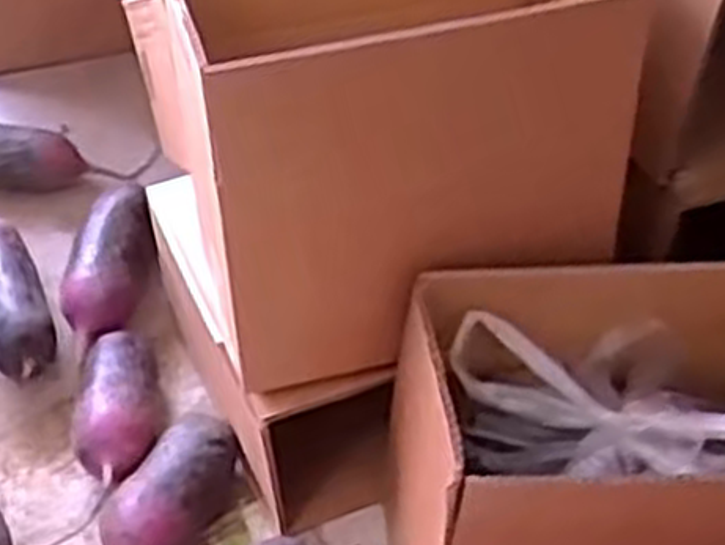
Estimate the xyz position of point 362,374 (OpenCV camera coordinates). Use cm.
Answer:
(0.0, 6.7, 76.6)

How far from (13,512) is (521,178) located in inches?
18.22

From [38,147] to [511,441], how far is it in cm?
56.3

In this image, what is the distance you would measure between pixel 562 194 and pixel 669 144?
10.3cm

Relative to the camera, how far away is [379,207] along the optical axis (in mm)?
702

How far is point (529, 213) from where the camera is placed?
737 millimetres

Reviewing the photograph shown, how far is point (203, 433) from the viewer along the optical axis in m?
0.846

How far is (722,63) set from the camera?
3.772 ft

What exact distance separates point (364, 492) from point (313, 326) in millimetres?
197

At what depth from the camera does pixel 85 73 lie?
1.188 m

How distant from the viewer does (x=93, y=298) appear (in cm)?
94.0

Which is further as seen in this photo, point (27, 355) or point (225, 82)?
point (27, 355)

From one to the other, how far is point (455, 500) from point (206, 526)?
0.944 ft

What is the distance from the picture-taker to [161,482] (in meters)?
0.808

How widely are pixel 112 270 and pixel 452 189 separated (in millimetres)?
359

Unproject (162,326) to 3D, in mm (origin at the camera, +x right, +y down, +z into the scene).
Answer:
(-173, 47, 990)

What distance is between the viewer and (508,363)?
0.713m

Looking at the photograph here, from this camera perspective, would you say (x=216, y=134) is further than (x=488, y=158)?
No

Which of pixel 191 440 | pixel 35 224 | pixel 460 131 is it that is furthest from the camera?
pixel 35 224

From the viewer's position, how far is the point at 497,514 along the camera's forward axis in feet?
2.018

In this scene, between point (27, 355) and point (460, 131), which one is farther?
point (27, 355)

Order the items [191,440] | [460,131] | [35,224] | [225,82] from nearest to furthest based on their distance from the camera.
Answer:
1. [225,82]
2. [460,131]
3. [191,440]
4. [35,224]

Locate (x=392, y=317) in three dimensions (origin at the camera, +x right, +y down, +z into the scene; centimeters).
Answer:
(1.9, 2.9, 75.3)
